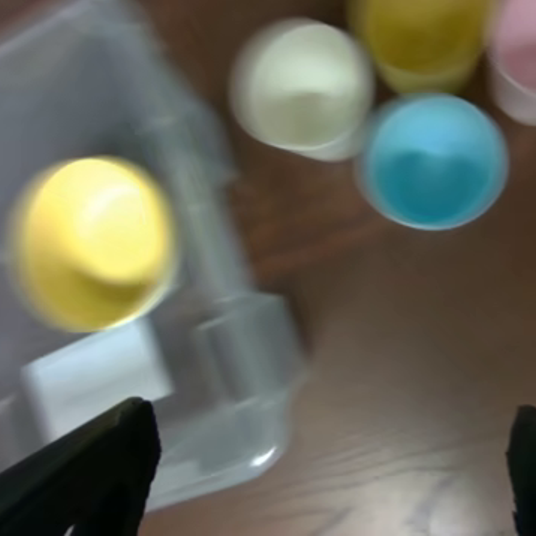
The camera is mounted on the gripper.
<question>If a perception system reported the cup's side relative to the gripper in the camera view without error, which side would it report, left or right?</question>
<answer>right</answer>
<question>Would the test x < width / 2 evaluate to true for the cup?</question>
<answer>no</answer>
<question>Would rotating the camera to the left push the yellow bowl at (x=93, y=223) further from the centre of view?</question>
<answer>no</answer>
